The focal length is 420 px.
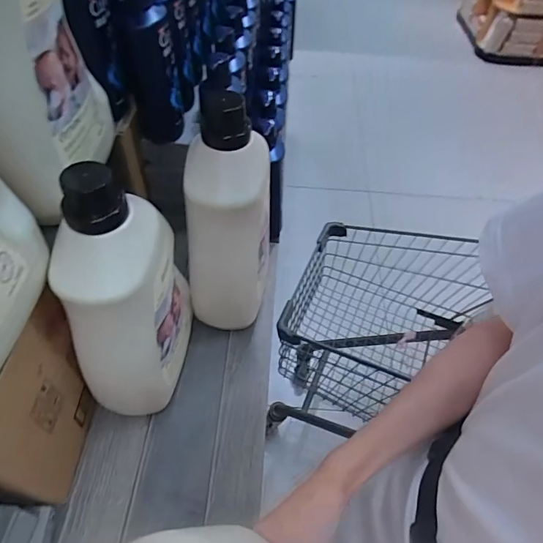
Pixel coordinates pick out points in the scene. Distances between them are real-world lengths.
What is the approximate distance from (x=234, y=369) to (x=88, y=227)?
33.8cm

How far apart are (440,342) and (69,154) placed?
1090 millimetres

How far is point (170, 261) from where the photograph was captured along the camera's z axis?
1.639 ft

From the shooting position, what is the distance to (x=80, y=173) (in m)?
0.388

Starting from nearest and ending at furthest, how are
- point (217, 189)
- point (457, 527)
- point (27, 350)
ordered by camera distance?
1. point (457, 527)
2. point (27, 350)
3. point (217, 189)

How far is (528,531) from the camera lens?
24.9 centimetres

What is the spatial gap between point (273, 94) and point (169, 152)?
220 millimetres

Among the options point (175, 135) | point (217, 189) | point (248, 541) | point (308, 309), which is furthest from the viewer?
point (308, 309)

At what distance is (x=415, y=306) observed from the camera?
3.924 feet

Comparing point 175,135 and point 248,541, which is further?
point 175,135

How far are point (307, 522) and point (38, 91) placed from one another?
47.1 cm

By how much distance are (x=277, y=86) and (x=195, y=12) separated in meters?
0.190

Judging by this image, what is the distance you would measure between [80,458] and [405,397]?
439mm

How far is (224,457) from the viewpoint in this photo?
0.628 m

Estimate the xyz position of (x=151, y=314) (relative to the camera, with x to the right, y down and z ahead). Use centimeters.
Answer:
(-13.6, 4.8, 47.7)

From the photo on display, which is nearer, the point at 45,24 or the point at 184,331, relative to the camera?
the point at 45,24

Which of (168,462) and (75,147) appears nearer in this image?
(75,147)

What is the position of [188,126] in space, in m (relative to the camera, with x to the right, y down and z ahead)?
(-0.141, -0.246, 0.716)

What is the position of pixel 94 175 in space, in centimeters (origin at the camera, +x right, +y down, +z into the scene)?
(-16.5, -9.0, 39.2)

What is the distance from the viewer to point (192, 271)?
64.0 cm

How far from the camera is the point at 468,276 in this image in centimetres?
106.3

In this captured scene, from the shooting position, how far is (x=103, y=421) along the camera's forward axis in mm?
590

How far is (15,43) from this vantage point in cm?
36.8
